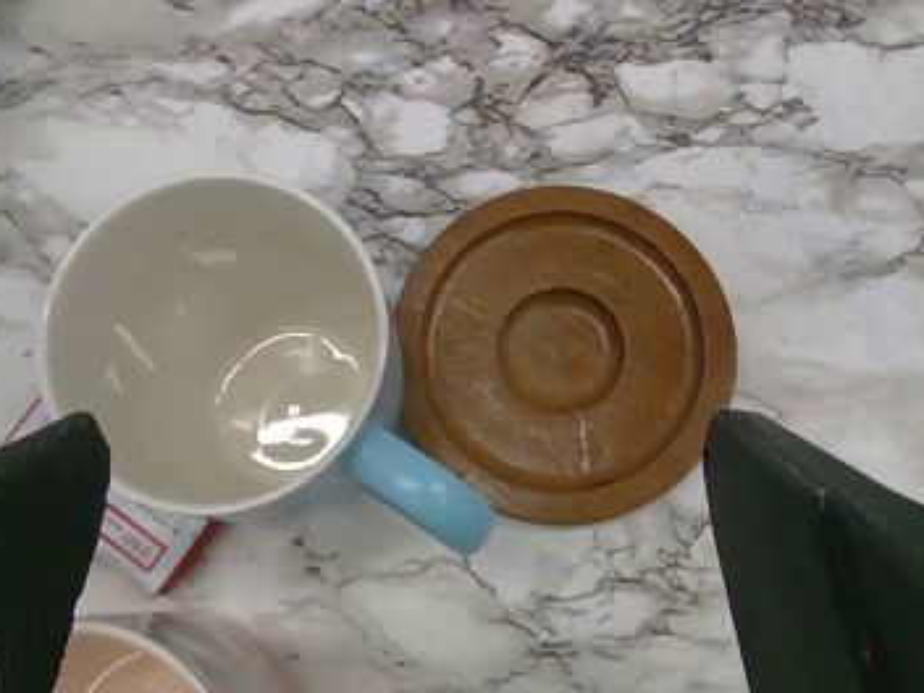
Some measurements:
1. Relative to my gripper, is the brown saucer located at (565, 321) on the left or the right? Tell me briefly.
The brown saucer located at (565, 321)? right.
2. how far till the fingertips are even with the brown saucer located at (565, 321)
Tell me briefly.
I'd say 5.0 inches.
